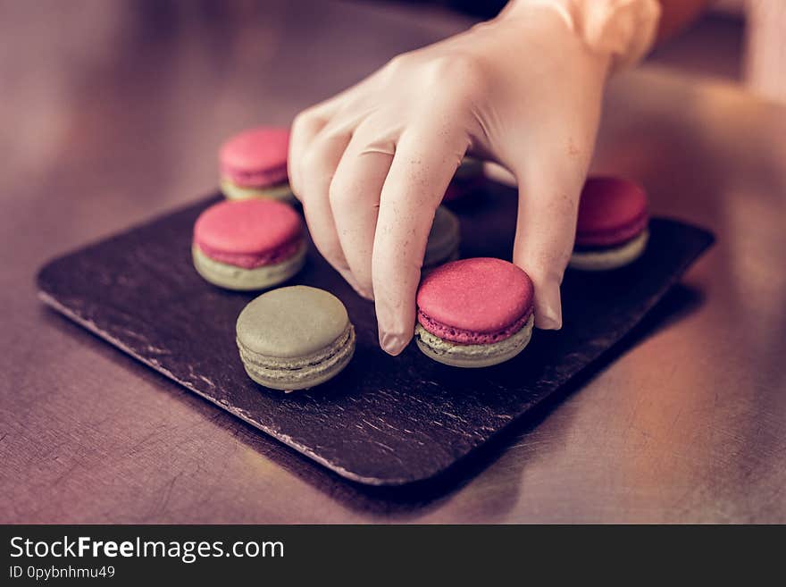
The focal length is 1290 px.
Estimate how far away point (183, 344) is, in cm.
51.5
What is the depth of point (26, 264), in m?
0.583
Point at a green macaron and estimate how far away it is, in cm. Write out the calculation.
Position in the image: (295, 338)
Edge pixels: (238, 345), (354, 331)
Size in pixels = sqrt((354 - 238)**2 + (345 - 331)**2) = 117 px
True size ~ 4.4 cm
Distance from the camera = focal length * true size / size in pixels = 1290 * 4.4 / 117 = 48.5 cm
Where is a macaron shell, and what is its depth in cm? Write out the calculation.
Position in the image: (301, 366)
Edge pixels: (248, 374), (354, 353)
Size in pixels = sqrt((354 - 248)**2 + (374 - 353)**2) = 108 px
True size ~ 4.0 cm
Distance from the camera = focal length * true size / size in pixels = 1290 * 4.0 / 108 = 47.8 cm
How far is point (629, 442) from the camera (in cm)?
46.1
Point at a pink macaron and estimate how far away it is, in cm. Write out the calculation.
Position in the image: (474, 312)
Edge pixels: (415, 333), (533, 292)
Size in pixels = sqrt((533 - 415)**2 + (333 - 292)**2) = 125 px
True size ~ 4.7 cm
Distance from the camera = focal length * true size / size in pixels = 1290 * 4.7 / 125 = 48.5 cm
